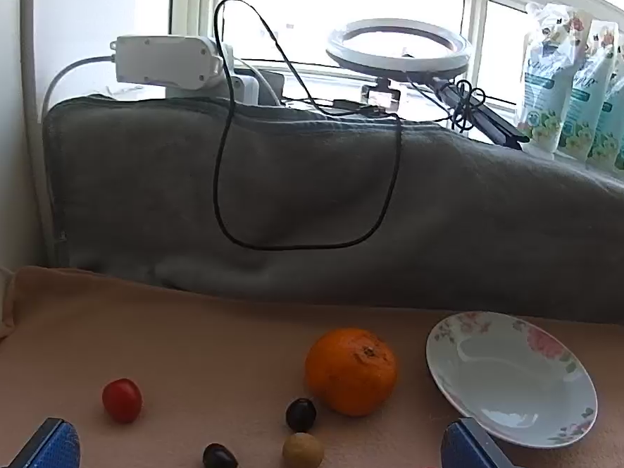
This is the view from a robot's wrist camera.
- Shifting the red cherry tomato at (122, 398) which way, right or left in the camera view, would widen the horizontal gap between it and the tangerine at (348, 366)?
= left
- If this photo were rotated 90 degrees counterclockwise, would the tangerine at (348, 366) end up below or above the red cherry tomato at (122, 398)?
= above
